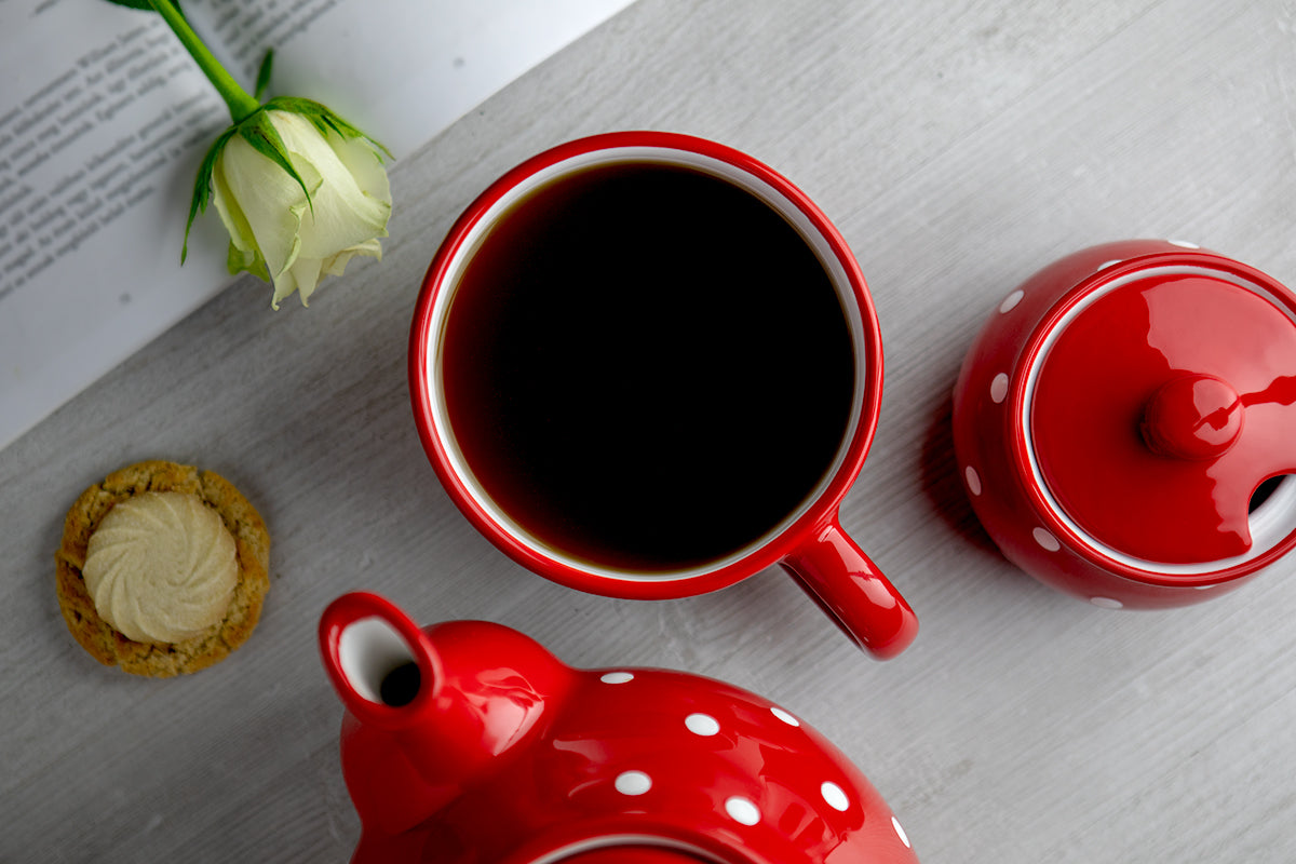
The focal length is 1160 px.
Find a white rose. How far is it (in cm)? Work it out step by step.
Location: (293, 214)
Edge pixels: (228, 229), (383, 170)
Size in pixels = √((383 - 228)² + (229 - 170)²) = 166 px
True size ≈ 3.6 cm
Depth = focal length · true size / size in pixels = 1160 · 3.6 / 166 = 25.2 cm
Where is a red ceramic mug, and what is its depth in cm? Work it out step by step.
Location: (655, 377)
Edge pixels: (480, 199), (912, 637)
Size in pixels = √((912 - 480)² + (637 - 199)²) = 615 px
True size ≈ 12.7 cm
Depth = focal length · true size / size in pixels = 1160 · 12.7 / 615 = 24.0 cm
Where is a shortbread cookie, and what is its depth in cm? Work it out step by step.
Location: (150, 596)
Edge pixels: (89, 650), (235, 489)
Size in pixels = √((235 - 89)² + (650 - 489)²) = 217 px
True size ≈ 5.0 cm
Depth = focal length · true size / size in pixels = 1160 · 5.0 / 217 = 26.7 cm
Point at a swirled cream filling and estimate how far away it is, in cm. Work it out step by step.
Location: (161, 567)
Edge pixels: (90, 595), (233, 539)
Size in pixels = √((233 - 90)² + (595 - 539)²) = 154 px
True size ≈ 3.5 cm
Depth = focal length · true size / size in pixels = 1160 · 3.5 / 154 = 26.4 cm
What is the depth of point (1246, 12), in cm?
27.3
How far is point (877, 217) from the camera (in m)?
0.274
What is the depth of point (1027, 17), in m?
0.273
